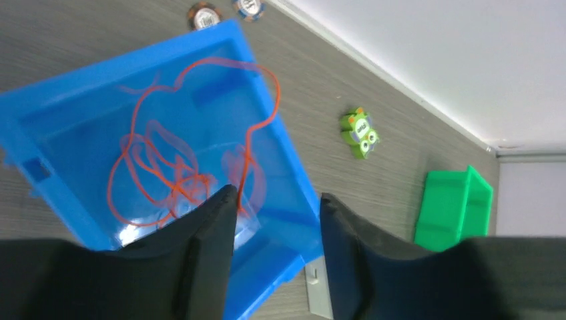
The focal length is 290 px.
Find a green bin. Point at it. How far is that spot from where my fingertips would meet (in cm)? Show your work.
Where the fingertips would meet: at (276, 196), depth ~ 14.9 cm
Green bin: at (458, 193), depth ~ 50.4 cm
Forward = object depth - fingertip depth = 50.4 - 14.9 = 35.5 cm
Right of the fingertips ~ 31.3 cm
Down from the fingertips ~ 3.9 cm
Straight-line distance = sqrt(forward**2 + right**2 + down**2) = sqrt(35.5**2 + 31.3**2 + 3.9**2) = 47.5 cm
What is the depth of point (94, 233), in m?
0.153
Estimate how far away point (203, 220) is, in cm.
9.6
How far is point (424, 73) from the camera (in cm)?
50.3
